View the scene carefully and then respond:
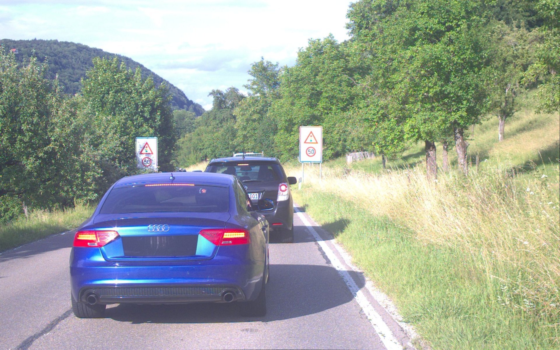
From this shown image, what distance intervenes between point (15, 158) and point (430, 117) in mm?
14234

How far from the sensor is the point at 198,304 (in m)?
8.45

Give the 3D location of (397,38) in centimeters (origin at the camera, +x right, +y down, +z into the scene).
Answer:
(354, -393, 2969)

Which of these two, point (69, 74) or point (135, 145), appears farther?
point (135, 145)

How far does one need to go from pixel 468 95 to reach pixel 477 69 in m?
1.05

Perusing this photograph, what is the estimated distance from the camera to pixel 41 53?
3315 cm

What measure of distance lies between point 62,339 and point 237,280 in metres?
1.58

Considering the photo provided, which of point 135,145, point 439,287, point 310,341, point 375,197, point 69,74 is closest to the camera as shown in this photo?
point 310,341

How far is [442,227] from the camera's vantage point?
15.5m

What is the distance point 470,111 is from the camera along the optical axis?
2811 centimetres

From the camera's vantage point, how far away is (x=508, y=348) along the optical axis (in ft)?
23.9

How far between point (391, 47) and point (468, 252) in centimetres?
1780

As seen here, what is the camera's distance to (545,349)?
7250 millimetres

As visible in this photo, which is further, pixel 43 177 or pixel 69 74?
pixel 69 74

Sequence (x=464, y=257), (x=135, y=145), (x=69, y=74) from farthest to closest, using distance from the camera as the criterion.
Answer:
(x=135, y=145) > (x=69, y=74) > (x=464, y=257)

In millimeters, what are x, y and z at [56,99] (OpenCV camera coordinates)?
(-7513, -2409, 33799)

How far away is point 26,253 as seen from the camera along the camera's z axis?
18.2 m

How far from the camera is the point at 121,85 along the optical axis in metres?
63.4

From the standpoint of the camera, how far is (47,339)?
27.7 ft

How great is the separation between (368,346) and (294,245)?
984 centimetres

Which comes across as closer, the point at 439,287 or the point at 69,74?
the point at 439,287

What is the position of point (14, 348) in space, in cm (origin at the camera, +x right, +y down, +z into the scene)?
(-214, 142, 811)

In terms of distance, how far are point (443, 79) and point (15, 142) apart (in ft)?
46.8
